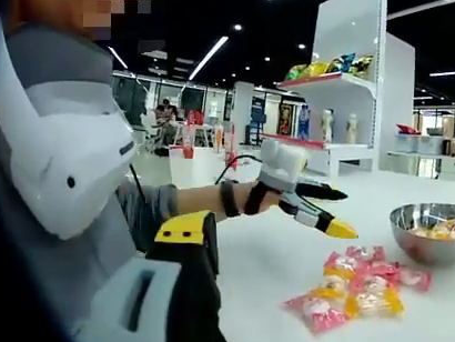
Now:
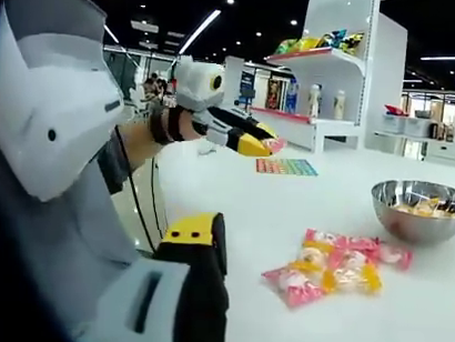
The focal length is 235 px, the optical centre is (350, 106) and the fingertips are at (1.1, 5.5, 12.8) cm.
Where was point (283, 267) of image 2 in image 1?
[305, 294]
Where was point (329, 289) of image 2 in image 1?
[352, 314]
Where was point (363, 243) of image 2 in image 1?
[383, 268]
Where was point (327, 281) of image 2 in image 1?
[350, 306]
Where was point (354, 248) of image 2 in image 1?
[375, 273]
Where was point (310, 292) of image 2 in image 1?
[333, 318]
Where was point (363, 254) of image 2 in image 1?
[384, 279]
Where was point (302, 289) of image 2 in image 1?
[326, 315]
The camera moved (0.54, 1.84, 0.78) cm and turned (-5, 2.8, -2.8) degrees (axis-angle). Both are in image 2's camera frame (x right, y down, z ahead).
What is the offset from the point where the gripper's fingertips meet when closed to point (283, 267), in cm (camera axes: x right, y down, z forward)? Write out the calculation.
Match in image 1: (305, 294)
Lens distortion: too large to triangulate
Depth ≈ 26.3 cm
Right of the camera ≈ -9.5 cm
Down from the camera ≈ 22.5 cm
Offset = (right, down, depth) - fingertips = (-9.5, 22.5, 26.3) - (1.1, 5.5, 12.8) = (-10.6, 17.0, 13.5) cm
Between the fingers? no
